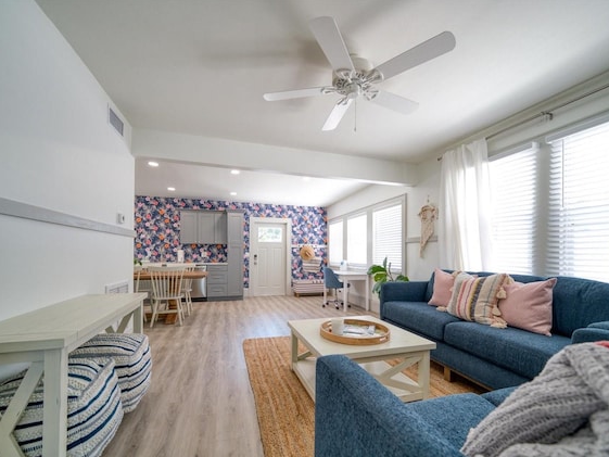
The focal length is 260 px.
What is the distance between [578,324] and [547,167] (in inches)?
51.7

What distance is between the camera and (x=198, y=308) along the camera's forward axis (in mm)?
4978

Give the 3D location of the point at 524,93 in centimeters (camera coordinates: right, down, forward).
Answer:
(180, -110, 214)

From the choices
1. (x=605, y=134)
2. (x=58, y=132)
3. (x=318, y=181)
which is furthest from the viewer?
(x=318, y=181)

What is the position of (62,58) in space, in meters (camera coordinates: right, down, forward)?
(-1.46, -1.03, 1.60)

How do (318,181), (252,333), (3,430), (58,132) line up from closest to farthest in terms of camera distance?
(3,430)
(58,132)
(252,333)
(318,181)

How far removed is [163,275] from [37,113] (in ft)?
9.23

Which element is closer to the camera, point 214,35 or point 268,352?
point 214,35

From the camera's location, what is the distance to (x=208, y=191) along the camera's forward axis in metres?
5.50

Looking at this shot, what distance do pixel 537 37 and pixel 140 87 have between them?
2730 mm

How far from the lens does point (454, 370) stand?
2056 mm

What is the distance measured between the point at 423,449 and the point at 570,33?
2.29 meters

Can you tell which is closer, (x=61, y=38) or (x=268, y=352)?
(x=61, y=38)

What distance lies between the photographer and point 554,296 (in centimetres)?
191

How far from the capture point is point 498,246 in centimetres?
266

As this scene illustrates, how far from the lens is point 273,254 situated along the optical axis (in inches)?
263

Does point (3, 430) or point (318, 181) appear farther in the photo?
point (318, 181)

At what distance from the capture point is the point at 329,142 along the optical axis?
314 centimetres

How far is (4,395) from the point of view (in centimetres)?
104

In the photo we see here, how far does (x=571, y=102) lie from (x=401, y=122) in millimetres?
1274

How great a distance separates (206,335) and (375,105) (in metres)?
3.21

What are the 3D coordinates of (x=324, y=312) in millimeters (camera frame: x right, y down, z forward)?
(350, 1484, 4681)

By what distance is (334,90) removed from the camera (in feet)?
5.78
